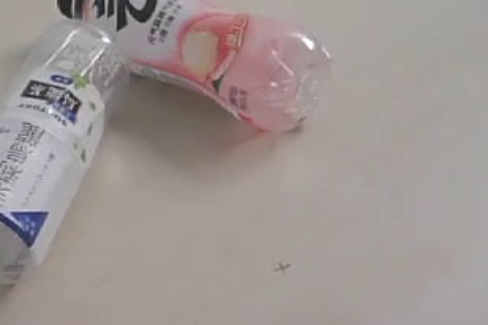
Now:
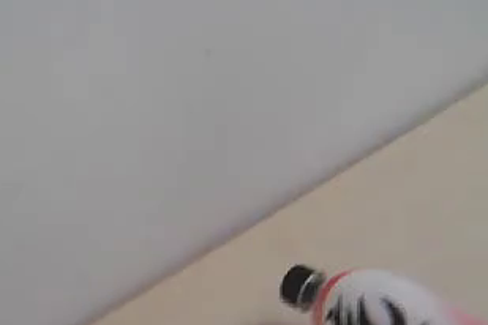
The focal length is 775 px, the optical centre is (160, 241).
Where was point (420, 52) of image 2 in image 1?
out of view
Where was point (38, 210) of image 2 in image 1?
out of view
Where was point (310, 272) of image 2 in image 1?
out of view
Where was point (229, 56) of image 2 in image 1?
out of view
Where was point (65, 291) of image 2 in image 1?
out of view
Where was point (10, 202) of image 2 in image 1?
out of view
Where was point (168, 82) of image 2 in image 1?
out of view
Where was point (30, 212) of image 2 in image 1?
out of view
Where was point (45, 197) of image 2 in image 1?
out of view
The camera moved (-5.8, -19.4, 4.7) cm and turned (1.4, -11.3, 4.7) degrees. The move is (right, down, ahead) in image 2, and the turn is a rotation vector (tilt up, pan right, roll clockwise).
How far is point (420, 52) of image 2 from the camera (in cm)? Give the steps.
In image 1: out of view, so can't triangulate
Depth by eye ~ 63.6 cm
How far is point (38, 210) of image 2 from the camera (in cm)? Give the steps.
In image 1: out of view, so can't triangulate
Depth by eye ~ 52.8 cm
